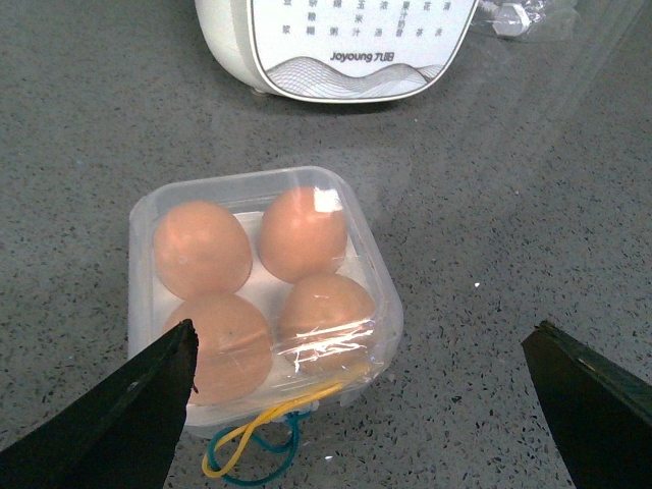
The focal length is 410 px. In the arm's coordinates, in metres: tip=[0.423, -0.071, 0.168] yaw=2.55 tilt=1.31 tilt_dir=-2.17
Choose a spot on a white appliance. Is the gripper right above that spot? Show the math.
White appliance: pixel (344, 51)
Where the gripper would land: (333, 464)
Gap right in the image ≈ 0.003 m
Gap up in the image ≈ 0.226 m
Image right, in the arm's axes = (cos(yaw), sin(yaw)) = (cos(2.55), sin(2.55)) = (-0.830, 0.558)
Image up, in the arm's axes = (-sin(yaw), cos(yaw)) = (-0.558, -0.830)
Move = gap right × image right + gap up × image up = 0.003 × (-0.830, 0.558) + 0.226 × (-0.558, -0.830) = (-0.129, -0.186) m
Target = tip + move = (0.423, -0.071) + (-0.129, -0.186) = (0.294, -0.257) m
Length of the move = √((-0.129)² + (-0.186)²) = 0.226 m
Lined up (within 0.02 m)? 0.226 ≥ 0.02, so no
